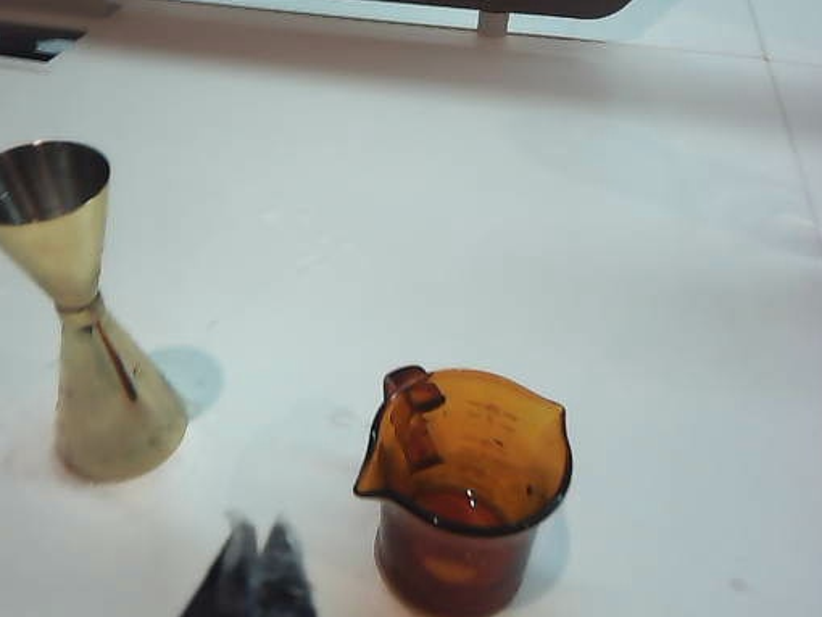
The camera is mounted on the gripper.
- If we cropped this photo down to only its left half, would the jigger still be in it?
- yes
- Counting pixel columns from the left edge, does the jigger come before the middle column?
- yes
